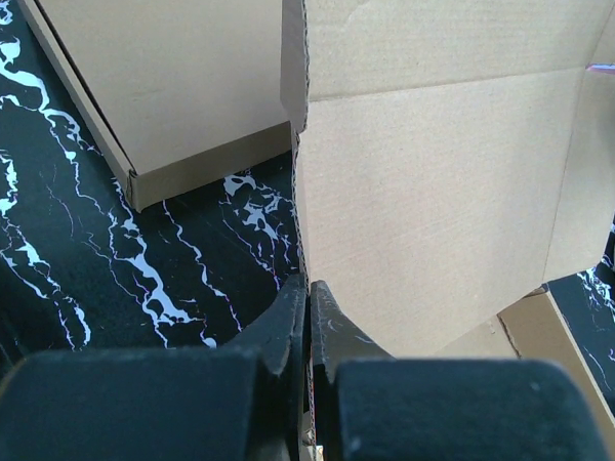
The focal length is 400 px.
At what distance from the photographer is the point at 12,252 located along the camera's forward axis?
271 millimetres

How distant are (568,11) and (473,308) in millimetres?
193

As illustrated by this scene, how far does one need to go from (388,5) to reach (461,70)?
6.2 centimetres

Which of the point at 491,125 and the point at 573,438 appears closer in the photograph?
the point at 573,438

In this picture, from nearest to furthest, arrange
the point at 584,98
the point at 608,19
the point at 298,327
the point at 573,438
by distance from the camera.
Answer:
the point at 573,438, the point at 298,327, the point at 608,19, the point at 584,98

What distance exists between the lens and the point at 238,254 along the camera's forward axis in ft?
1.07

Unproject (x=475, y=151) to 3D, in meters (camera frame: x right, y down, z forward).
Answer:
(0.098, -0.046, 0.231)

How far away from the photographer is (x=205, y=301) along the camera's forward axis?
1.000 ft

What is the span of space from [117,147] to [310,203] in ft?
0.50

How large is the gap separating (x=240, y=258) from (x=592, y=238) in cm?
30.2

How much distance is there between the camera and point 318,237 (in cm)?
18.4

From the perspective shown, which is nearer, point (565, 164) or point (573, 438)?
point (573, 438)

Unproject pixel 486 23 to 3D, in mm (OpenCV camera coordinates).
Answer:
(90, -105, 199)

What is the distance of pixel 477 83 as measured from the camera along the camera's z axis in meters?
0.21

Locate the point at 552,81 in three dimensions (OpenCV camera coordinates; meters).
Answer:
(0.158, -0.096, 0.253)

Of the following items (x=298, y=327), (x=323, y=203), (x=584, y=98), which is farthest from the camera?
(x=584, y=98)

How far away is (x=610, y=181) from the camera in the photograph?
1.049 feet

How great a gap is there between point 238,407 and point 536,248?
1.070 feet

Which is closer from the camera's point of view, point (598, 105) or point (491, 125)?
point (491, 125)

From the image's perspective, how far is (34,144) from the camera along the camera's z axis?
0.30m

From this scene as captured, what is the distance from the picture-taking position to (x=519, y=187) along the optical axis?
0.876 feet

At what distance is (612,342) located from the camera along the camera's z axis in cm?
44.7

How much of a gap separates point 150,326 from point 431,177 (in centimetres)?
21.6
